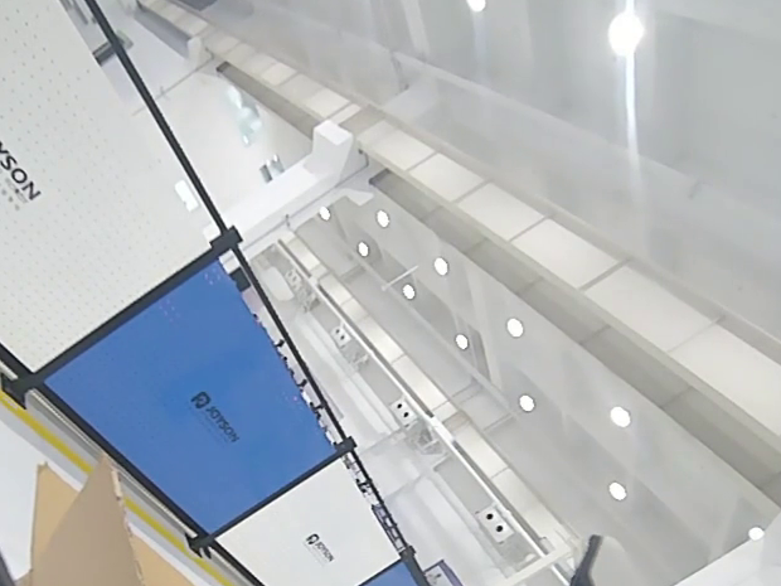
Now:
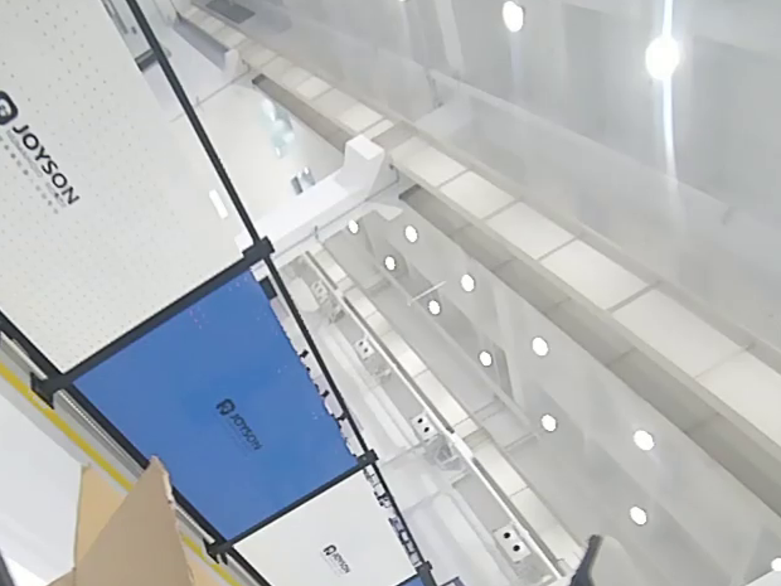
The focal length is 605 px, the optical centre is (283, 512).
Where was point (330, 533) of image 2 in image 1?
[312, 522]
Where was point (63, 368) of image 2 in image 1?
[33, 367]
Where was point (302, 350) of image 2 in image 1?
[278, 340]
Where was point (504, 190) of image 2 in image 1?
[473, 172]
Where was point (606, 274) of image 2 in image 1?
[577, 252]
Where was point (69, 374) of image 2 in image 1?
[40, 373]
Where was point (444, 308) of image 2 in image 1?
[418, 292]
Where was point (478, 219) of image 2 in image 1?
[448, 202]
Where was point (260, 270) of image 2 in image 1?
[229, 261]
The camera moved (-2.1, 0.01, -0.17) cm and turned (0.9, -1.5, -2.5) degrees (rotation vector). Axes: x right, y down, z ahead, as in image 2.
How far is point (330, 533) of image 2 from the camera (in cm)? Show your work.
Same point in image 1: (312, 522)
Lens distortion: small
With the camera's turn undone = (312, 522) rotated by (-0.9, 1.5, 2.5) degrees = (327, 533)
Disparity in x = 327 − 330 = -3 px, too small to triangulate
Depth by eye ≈ 404.4 cm
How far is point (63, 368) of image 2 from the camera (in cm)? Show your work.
Same point in image 1: (33, 367)
Lens distortion: small
With the camera's turn undone = (33, 367) rotated by (-0.9, 1.5, 2.5) degrees = (58, 368)
Disparity in x = 58 − 63 = -5 px, too small to triangulate
Depth by eye ≈ 263.5 cm
